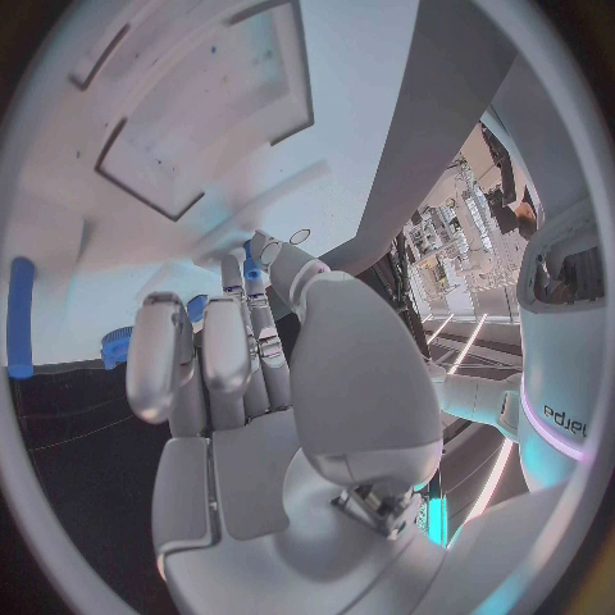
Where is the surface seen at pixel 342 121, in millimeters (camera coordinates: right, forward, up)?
(22, 72, 81)

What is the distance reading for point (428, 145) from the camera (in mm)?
113

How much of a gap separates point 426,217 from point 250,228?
349.2 centimetres

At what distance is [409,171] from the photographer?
14.5 centimetres

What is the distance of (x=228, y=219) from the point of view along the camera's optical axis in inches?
3.87

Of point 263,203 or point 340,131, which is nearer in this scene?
point 340,131

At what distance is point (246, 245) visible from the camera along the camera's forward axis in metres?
0.128

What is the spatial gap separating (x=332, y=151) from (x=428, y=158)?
0.459 ft

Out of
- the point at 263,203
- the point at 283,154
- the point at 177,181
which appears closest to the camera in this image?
the point at 177,181

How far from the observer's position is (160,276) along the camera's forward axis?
4.14 inches

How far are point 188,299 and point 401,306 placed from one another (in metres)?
0.729

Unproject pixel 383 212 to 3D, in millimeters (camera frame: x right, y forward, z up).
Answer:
(118, 219, 109)

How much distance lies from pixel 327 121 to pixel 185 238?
10.0 cm

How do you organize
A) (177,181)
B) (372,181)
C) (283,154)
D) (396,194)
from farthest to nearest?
(396,194) > (372,181) > (283,154) > (177,181)

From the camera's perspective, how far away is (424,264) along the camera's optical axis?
2.637 meters

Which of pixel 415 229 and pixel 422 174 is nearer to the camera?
pixel 422 174

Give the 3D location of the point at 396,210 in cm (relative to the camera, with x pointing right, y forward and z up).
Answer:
(15.1, 23.7, 12.3)

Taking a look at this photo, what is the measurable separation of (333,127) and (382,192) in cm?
12.1

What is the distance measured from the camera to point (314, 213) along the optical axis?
0.470 feet

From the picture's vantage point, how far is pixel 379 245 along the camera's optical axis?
1.310 ft

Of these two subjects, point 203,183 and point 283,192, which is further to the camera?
point 283,192

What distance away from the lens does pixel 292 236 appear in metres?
0.157

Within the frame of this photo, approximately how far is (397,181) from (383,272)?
0.590 m
